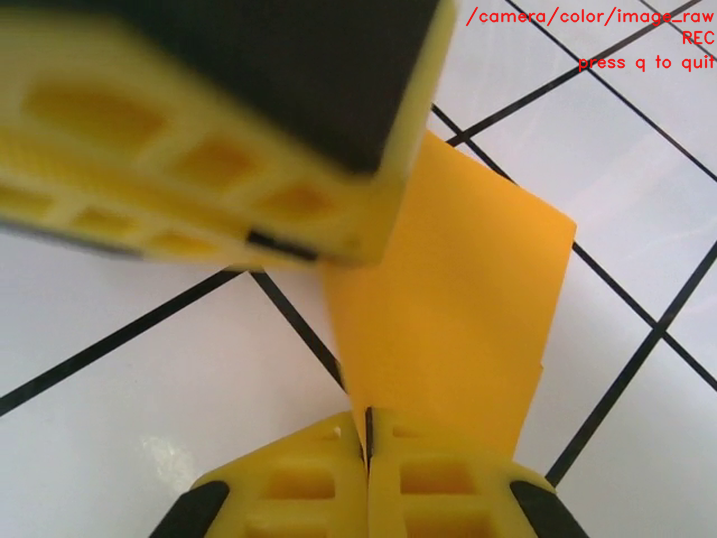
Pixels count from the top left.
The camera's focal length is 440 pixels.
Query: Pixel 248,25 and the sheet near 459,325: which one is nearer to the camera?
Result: Pixel 248,25.
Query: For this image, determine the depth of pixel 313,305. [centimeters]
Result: 12.6cm.
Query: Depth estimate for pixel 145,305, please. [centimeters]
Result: 11.5cm.
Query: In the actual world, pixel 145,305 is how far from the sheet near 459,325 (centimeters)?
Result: 8.8cm.
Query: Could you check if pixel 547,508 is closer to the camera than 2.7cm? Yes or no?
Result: No.
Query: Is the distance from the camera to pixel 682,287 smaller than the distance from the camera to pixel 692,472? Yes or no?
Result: No.
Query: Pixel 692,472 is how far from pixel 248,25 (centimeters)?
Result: 16.6cm.
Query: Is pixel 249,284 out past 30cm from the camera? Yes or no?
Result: No.
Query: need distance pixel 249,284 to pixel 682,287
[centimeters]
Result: 15.9cm.
